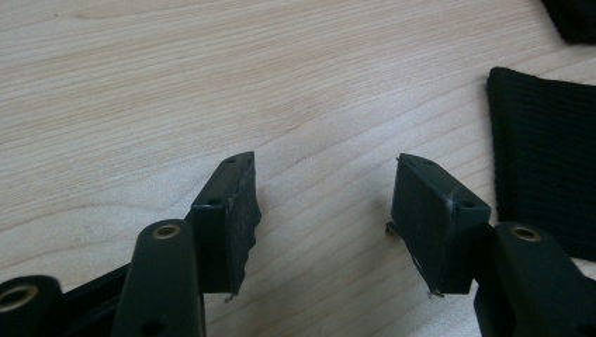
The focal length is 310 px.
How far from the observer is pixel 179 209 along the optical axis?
10.9cm

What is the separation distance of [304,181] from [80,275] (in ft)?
0.267

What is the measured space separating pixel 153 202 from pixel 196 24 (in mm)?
88

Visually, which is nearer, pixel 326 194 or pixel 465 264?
pixel 465 264

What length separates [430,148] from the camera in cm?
11.9

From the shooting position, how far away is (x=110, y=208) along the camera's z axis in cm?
10.9

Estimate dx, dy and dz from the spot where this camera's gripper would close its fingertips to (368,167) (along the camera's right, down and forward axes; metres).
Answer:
(0.017, -0.008, 0.002)

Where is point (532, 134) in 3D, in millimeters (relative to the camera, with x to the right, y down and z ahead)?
(92, -14, 119)

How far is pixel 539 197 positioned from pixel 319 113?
0.086 meters

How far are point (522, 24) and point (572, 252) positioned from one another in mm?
109

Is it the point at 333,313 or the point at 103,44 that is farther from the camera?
the point at 103,44

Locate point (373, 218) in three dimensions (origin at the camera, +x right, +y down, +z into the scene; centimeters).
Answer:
(2.7, 1.8, 10.8)

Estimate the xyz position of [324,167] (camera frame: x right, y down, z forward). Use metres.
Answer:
(0.010, 0.000, 0.116)

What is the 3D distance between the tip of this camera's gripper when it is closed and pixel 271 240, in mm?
27

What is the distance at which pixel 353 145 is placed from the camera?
11.9cm

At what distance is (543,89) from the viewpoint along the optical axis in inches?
5.06

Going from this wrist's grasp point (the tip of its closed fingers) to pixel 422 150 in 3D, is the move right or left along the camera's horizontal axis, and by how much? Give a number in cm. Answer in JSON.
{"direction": "right", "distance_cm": 3.9}

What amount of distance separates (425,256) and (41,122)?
0.150 metres

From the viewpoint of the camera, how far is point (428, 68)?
0.443 ft

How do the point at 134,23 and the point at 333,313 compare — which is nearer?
the point at 333,313

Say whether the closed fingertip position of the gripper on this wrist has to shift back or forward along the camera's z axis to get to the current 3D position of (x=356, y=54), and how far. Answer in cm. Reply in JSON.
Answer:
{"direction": "forward", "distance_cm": 2.4}

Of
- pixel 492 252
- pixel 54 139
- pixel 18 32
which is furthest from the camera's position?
pixel 18 32

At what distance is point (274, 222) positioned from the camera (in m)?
0.107

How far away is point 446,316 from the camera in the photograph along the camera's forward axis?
9.6 cm

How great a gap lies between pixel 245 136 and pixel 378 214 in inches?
2.31

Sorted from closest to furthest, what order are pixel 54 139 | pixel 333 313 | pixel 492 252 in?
pixel 492 252, pixel 333 313, pixel 54 139

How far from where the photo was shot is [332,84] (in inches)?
5.16
